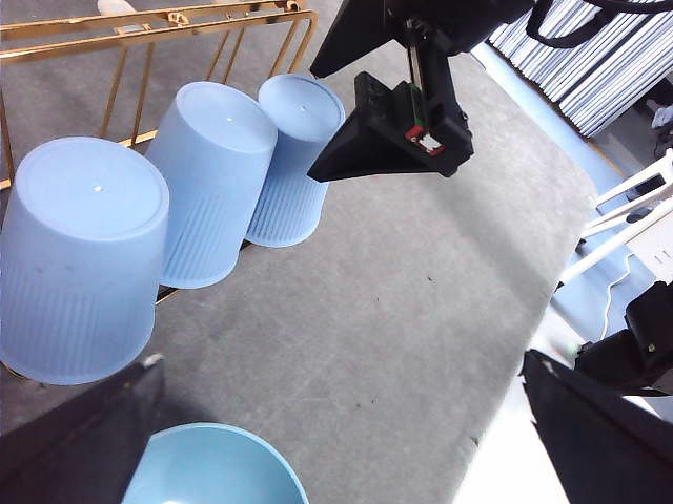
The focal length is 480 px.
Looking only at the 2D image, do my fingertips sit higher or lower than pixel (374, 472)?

higher

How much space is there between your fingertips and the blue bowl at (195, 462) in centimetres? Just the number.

19

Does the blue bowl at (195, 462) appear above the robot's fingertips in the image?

no

